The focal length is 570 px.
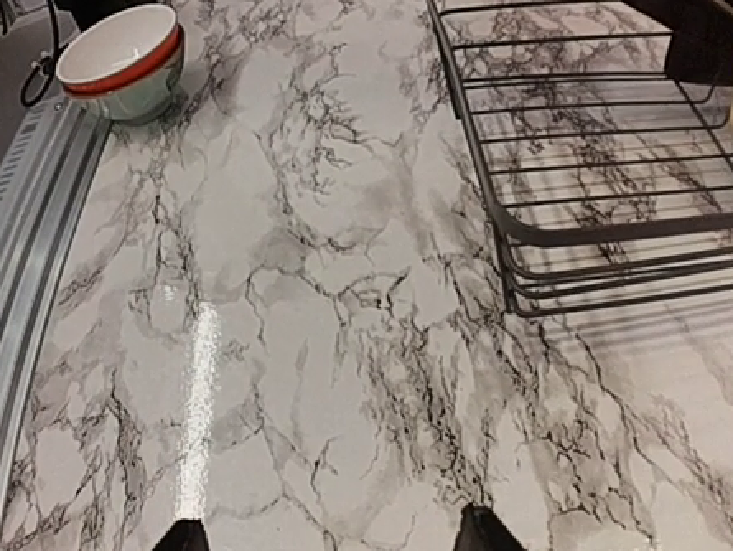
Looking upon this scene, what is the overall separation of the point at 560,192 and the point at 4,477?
41.0 cm

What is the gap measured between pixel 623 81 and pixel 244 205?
327 millimetres

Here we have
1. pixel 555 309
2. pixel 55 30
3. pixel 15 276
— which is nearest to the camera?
pixel 555 309

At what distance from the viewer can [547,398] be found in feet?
0.945

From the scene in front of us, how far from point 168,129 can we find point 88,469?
0.299 meters

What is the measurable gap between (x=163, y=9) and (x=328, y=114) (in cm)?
18.4

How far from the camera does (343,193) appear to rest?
1.287 feet

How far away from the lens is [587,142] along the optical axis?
1.289ft

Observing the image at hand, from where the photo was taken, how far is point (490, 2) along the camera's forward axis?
0.527 metres

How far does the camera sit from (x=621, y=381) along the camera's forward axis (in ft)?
0.940

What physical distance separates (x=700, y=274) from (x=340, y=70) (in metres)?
0.338

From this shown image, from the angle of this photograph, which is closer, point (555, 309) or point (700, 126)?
point (555, 309)

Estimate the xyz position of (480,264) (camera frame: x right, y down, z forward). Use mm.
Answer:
(69, -6, 343)

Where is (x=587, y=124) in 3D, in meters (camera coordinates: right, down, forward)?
(0.171, -0.114, 0.405)

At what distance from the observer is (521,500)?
25.9 centimetres

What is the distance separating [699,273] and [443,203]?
0.173 m

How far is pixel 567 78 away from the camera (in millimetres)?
439

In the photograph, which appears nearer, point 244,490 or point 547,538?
point 547,538

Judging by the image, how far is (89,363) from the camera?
33.4cm

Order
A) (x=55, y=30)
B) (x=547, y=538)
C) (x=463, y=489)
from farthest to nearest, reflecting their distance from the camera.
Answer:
(x=55, y=30), (x=463, y=489), (x=547, y=538)

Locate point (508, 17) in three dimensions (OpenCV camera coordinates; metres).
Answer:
(0.142, -0.249, 0.505)

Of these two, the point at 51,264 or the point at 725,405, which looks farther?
the point at 51,264

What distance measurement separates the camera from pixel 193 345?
33.4 centimetres
